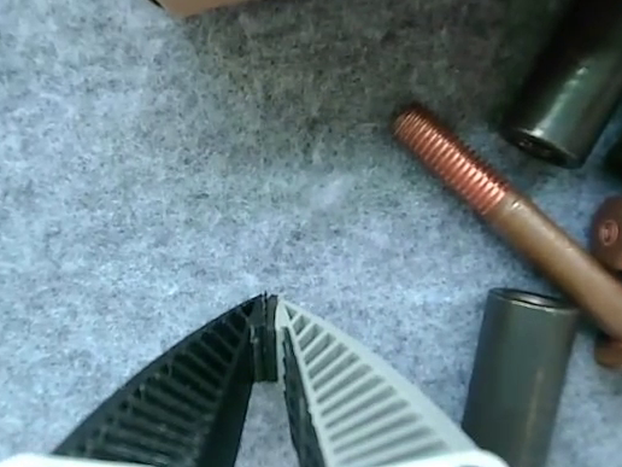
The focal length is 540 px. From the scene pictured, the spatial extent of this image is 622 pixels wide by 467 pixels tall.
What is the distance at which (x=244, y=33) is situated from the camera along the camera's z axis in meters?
0.132

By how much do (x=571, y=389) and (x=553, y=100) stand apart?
69 millimetres

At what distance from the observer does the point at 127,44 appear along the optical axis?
134 mm

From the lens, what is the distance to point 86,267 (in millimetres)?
139

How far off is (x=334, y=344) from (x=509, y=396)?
41 mm

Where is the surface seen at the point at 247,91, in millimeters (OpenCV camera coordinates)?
(-16, -35, 133)

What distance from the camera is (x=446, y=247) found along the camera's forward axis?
0.133 metres

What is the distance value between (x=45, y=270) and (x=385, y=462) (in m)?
0.101

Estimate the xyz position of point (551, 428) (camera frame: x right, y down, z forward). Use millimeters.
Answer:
(53, 43, 124)

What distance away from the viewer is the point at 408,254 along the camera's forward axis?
134 millimetres

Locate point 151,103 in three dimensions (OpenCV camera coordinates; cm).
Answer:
(-4.0, -3.3, 13.5)

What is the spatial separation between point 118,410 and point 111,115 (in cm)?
7.6

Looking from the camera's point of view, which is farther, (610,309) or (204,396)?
(610,309)

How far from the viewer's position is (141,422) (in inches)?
3.60

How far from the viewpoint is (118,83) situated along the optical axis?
135mm

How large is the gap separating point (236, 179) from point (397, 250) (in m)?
0.043

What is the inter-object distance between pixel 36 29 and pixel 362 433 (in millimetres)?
123

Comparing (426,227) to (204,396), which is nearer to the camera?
(204,396)

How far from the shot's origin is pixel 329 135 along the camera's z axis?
5.23 inches

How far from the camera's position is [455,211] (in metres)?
0.133
